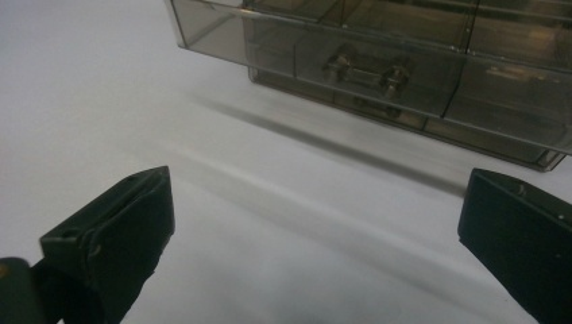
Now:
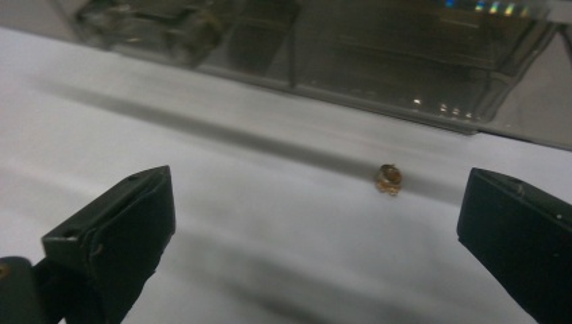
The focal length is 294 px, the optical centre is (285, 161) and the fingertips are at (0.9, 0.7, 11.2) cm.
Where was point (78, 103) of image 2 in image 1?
[226, 115]
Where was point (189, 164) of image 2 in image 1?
[315, 168]
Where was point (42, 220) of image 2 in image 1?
[216, 194]
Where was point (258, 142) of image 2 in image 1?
[367, 158]
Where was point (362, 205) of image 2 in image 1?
[455, 213]
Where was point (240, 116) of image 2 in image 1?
[351, 137]
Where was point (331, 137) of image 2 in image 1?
[424, 160]
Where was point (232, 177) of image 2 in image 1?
[350, 181]
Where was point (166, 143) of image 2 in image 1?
[296, 151]
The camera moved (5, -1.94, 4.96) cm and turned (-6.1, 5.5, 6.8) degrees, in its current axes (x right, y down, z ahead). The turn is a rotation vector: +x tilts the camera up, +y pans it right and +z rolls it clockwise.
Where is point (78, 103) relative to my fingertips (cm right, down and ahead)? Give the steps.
In image 1: (226, 115)
Lens distortion: small
With the camera's turn undone = (226, 115) rotated by (6.1, -5.5, -6.8) degrees = (187, 90)
Disparity in x = 187 - 78 = 109 px
Pixels from centre = 187 - 285 = -98 px
Depth = (focal length × move right - pixels from centre × move ahead) / disparity = (294 × 5 - (-98) × 4.96) / 109 = (1470 - (-486.08)) / 109 = 1956.08 / 109 = 17.9 cm
Right of the camera = (x - centre x) × depth / focal length = (78 - 285) × 17.9 / 294 = -12.6 cm
Down from the camera = (y - centre y) × depth / focal length = (103 - 161) × 17.9 / 294 = -3.5 cm
From the fingertips = (right, down, depth) - fingertips = (-12.6, -3.5, 17.9) - (0.9, 0.7, 11.2) = (-13.5, -4.2, 6.7) cm
If I closed now, would that point be between the fingertips? no
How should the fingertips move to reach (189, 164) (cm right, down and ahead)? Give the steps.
In image 1: (315, 168)
Lens distortion: small
With the camera's turn undone = (315, 168) rotated by (6.1, -5.5, -6.8) degrees = (286, 135)
Disparity in x = 286 - 189 = 97 px
Pixels from centre = 286 - 285 = 1 px
Depth = (focal length × move right - pixels from centre × move ahead) / disparity = (294 × 5 - 1 × 4.96) / 97 = (1470 - 4.96) / 97 = 1465.04 / 97 = 15.1 cm
Right of the camera = (x - centre x) × depth / focal length = (189 - 285) × 15.1 / 294 = -4.9 cm
Down from the camera = (y - centre y) × depth / focal length = (164 - 161) × 15.1 / 294 = 0.2 cm
From the fingertips = (right, down, depth) - fingertips = (-4.9, 0.2, 15.1) - (0.9, 0.7, 11.2) = (-5.8, -0.5, 3.9) cm
If I closed now, would that point be between the fingertips? no
